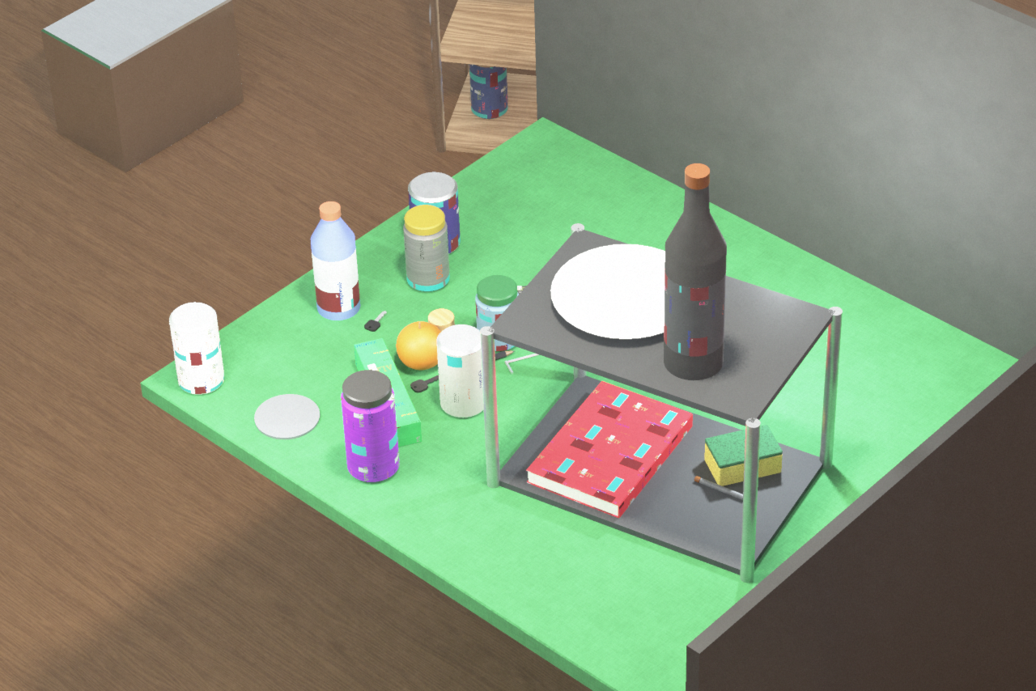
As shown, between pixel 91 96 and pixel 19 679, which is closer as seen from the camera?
pixel 19 679

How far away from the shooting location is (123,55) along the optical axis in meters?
5.51

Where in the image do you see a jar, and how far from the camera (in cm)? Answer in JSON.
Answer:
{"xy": [370, 426], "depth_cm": 358.6}

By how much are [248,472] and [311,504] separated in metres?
1.29

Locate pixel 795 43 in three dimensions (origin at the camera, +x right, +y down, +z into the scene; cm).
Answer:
(39.3, -42.9, 381.0)

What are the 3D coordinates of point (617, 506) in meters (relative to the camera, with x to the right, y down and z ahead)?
(0.132, 0.215, 3.571)

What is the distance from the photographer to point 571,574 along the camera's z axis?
3.52 m

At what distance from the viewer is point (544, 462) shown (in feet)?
11.92

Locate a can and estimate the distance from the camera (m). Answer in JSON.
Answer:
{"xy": [460, 370], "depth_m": 3.694}

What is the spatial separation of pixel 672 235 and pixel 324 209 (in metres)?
0.72

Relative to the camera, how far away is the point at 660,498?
360.7cm

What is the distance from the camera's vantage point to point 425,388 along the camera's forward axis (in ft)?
12.46

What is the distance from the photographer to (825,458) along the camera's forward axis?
143.45 inches

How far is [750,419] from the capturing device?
131.15 inches

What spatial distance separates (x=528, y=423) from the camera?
3.74 m

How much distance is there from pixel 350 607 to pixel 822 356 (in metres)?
1.19

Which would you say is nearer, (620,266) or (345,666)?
(620,266)

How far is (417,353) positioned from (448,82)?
2165 millimetres
